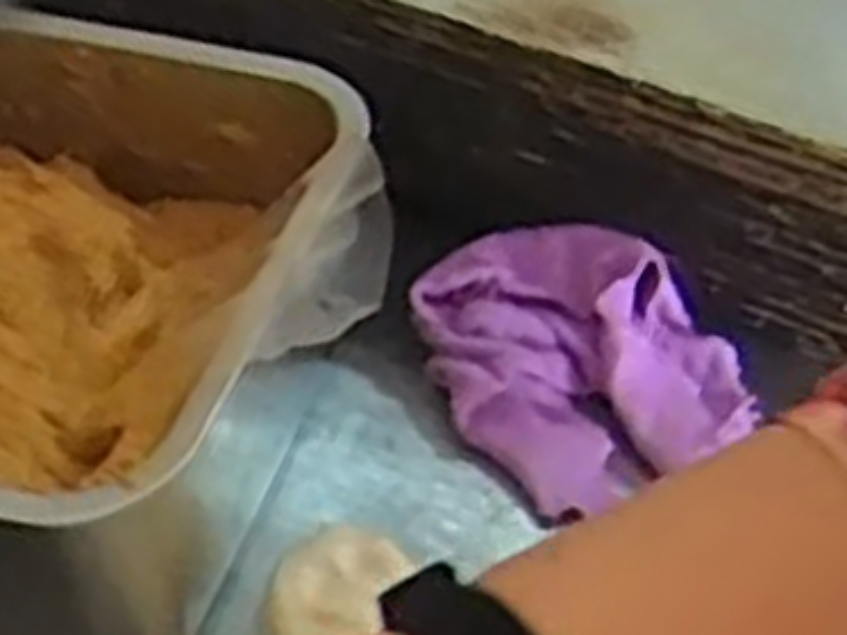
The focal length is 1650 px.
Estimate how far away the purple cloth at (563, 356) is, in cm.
77.7
